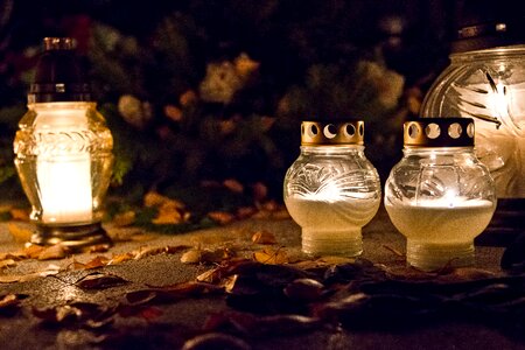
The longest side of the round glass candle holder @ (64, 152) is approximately 0.8 feet.
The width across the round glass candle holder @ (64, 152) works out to 0.3 feet.
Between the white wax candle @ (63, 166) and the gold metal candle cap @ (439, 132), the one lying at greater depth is the white wax candle.
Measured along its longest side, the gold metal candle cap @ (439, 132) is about 0.2 feet.
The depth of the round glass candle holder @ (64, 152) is 4.2 feet.
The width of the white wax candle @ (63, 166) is 0.2 feet.
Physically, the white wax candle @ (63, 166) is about 0.4 feet in length.
